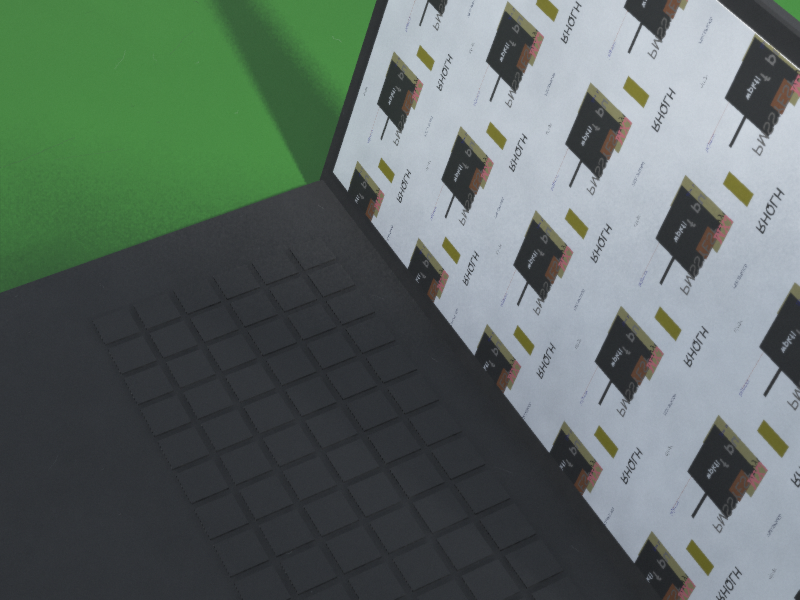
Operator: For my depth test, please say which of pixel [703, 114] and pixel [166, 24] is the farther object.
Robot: pixel [166, 24]
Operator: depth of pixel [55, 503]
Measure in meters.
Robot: 0.568
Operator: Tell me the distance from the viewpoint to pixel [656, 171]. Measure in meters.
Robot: 0.509
